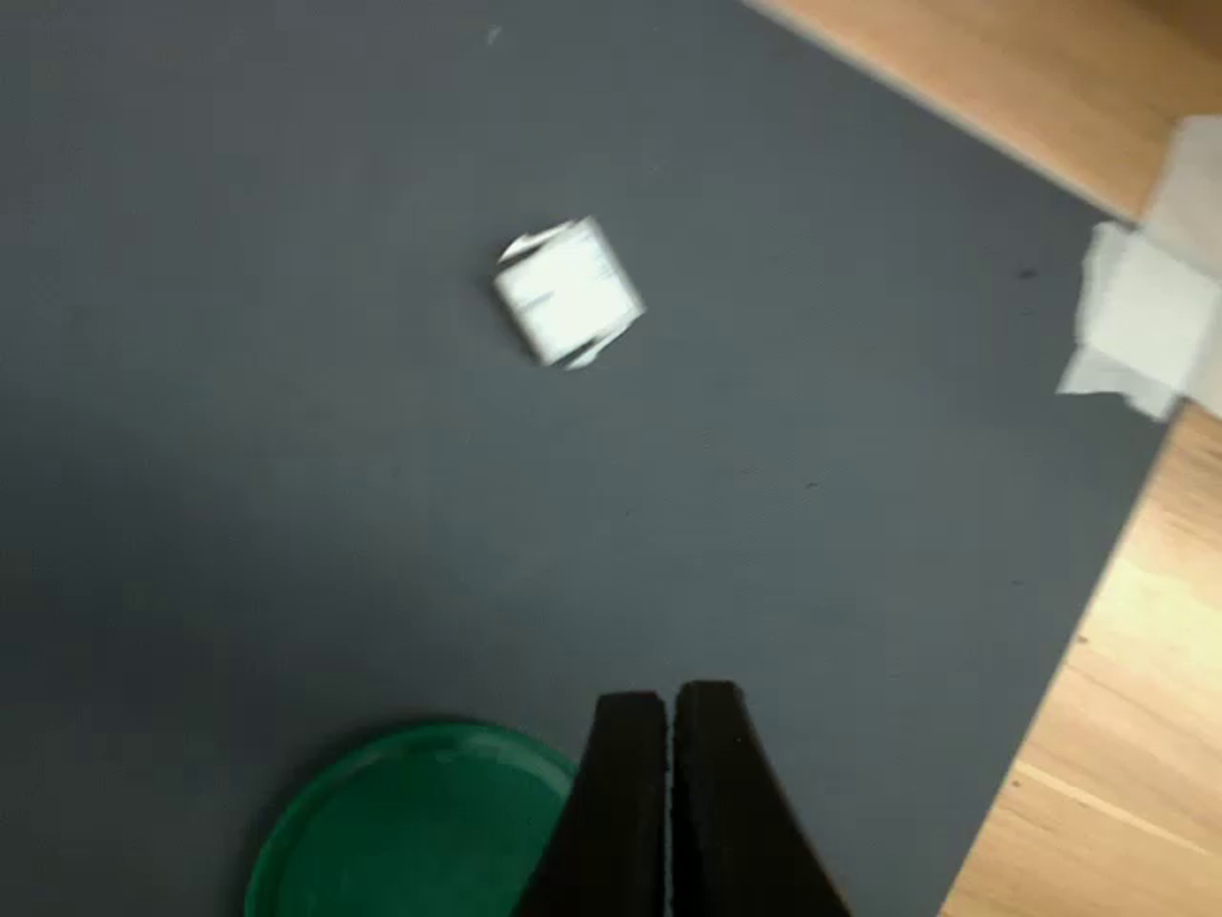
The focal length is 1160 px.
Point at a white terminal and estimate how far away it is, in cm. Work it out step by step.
Location: (566, 291)
Opposite edges: (533, 235), (600, 351)
Span in pixels = √((600 − 533)² + (351 − 235)²) = 134 px
True span ≈ 3.0 cm
Distance from the camera = focal length × true span / span in pixels = 1160 × 3.0 / 134 = 26.0 cm
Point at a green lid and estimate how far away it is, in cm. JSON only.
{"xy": [411, 820], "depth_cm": 26.1}
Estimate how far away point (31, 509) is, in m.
0.24
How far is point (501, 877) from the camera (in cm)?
26.6
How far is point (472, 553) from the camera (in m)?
0.26
